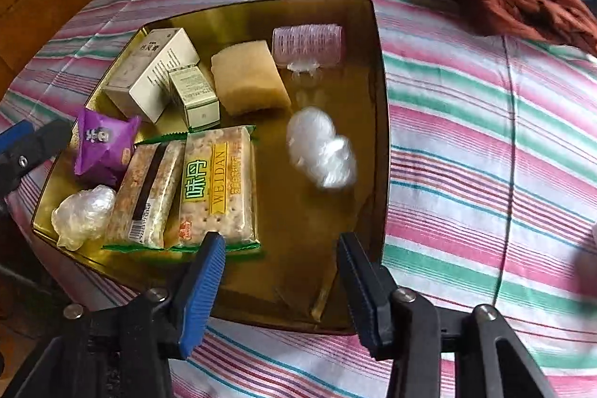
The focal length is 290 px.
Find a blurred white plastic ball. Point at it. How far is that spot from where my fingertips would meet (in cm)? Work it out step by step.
Where the fingertips would meet: pixel (281, 241), depth: about 12.9 cm
Blurred white plastic ball: pixel (322, 148), depth: about 18.8 cm
Ahead = object depth - fingertip depth = 18.8 - 12.9 = 5.9 cm
Right of the fingertips: about 2.7 cm
Down from the fingertips: about -4.5 cm
Straight-line distance = sqrt(ahead^2 + right^2 + down^2) = sqrt(5.9^2 + 2.7^2 + (-4.5)^2) = 7.9 cm
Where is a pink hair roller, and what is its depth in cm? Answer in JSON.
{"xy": [308, 41], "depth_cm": 24.7}
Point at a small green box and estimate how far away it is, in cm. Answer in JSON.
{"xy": [194, 96], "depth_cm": 23.2}
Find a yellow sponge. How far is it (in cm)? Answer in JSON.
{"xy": [249, 77], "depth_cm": 23.6}
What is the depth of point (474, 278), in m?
0.152
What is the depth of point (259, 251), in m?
0.197
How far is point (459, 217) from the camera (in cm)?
17.6
